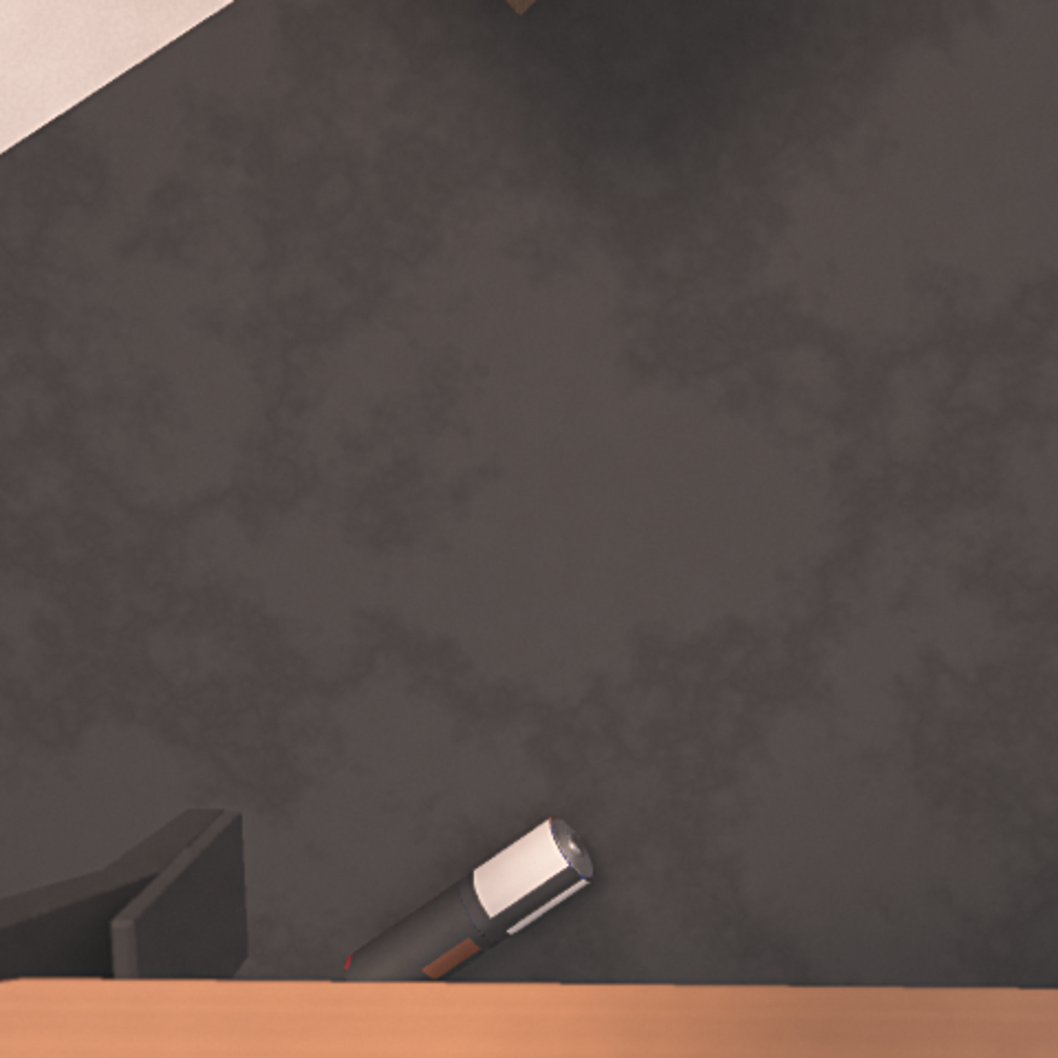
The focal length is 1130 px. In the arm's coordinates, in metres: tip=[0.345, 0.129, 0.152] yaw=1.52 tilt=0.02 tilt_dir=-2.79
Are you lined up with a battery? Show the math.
Battery: at (477, 909)
Where the gripper would land: (673, 701)
Gap right in the picture ≈ -0.036 m
Gap up in the picture ≈ -0.037 m
Picture right, in the arm's axes = (cos(yaw), sin(yaw)) = (cos(1.52), sin(1.52)) = (0.051, 0.999)
Picture up, in the arm's axes = (-sin(yaw), cos(yaw)) = (-0.999, 0.051)
Move = gap right × picture right + gap up × picture up = -0.036 × (0.051, 0.999) + (-0.037) × (-0.999, 0.051) = (0.035, -0.038) m
Target = tip + move = (0.345, 0.129) + (0.035, -0.038) = (0.380, 0.091) m
Distance to move = √(0.035² + (-0.038)²) = 0.052 m
Lined up (within 0.02 m)? 0.052 ≥ 0.02, so no
